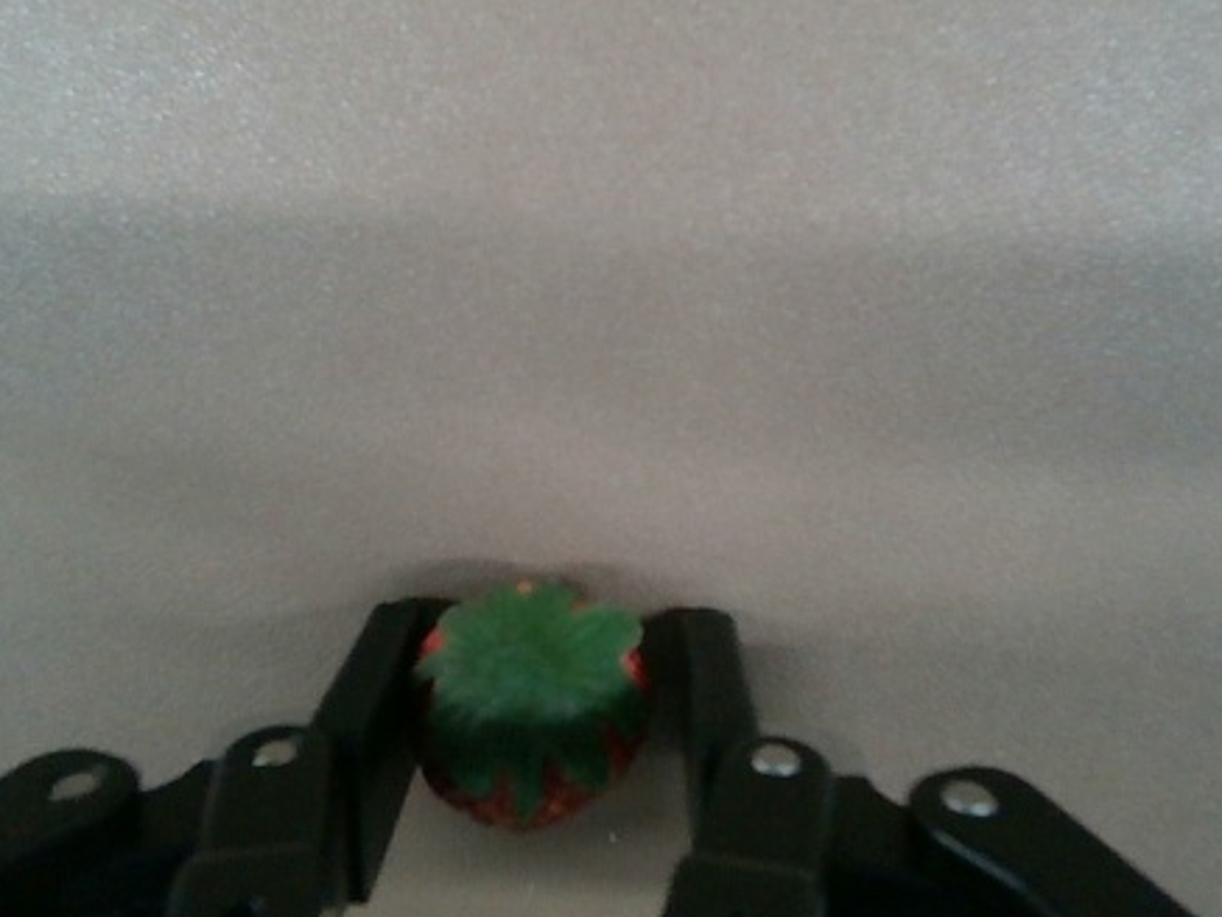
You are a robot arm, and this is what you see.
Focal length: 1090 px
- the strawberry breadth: 2.8 centimeters
